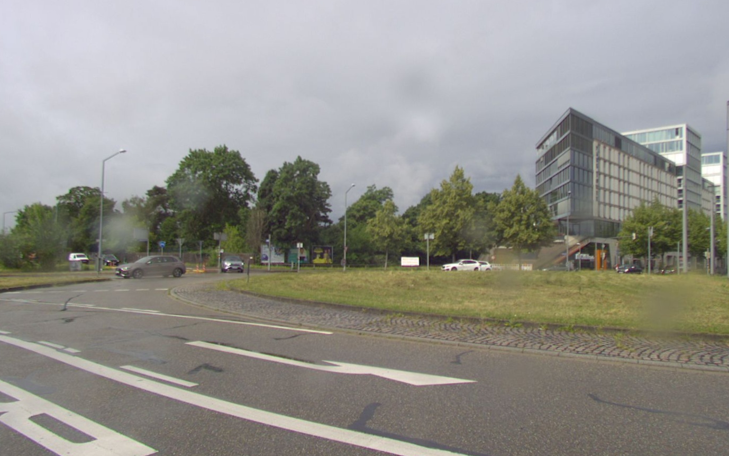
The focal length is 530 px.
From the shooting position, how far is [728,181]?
971 inches

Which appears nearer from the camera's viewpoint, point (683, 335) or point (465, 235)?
point (683, 335)

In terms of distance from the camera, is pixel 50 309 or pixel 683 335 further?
pixel 50 309

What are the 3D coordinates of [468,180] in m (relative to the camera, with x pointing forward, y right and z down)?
(69.12, 13.75, -6.08)

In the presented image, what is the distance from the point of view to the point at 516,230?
216 ft

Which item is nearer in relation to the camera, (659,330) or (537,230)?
(659,330)

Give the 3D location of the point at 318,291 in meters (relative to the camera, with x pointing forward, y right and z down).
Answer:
(18.02, -1.57, 2.10)

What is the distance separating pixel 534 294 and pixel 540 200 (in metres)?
54.5

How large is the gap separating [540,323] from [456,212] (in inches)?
2319

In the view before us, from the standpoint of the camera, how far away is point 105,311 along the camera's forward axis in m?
13.7

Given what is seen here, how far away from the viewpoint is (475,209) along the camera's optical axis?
68053 mm

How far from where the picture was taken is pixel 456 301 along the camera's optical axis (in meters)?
14.1

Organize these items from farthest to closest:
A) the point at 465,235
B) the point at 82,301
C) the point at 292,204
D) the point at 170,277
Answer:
the point at 292,204 → the point at 465,235 → the point at 170,277 → the point at 82,301

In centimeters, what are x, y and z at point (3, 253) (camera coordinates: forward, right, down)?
(4682, -3158, 222)

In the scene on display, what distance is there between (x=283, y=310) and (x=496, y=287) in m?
9.48

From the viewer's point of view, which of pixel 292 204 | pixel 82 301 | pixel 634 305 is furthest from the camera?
pixel 292 204

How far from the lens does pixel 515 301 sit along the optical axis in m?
13.6

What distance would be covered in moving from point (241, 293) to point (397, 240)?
49.4 meters

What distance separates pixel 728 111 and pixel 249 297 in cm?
2360

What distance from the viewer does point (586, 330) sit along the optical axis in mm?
9080

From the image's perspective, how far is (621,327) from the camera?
8893 millimetres

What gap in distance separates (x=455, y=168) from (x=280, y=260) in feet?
92.0

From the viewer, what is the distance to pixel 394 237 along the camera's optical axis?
216ft
